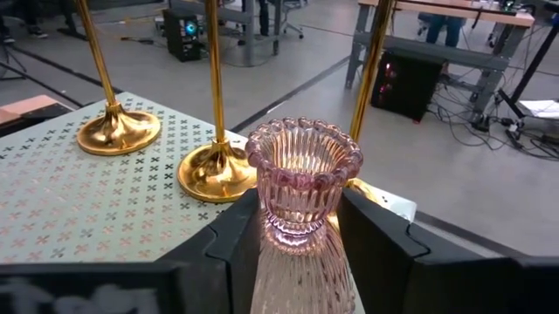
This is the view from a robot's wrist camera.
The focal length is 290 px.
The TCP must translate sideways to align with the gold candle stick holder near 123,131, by 140 millimeters left.
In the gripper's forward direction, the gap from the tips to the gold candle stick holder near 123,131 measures 131 millimeters.
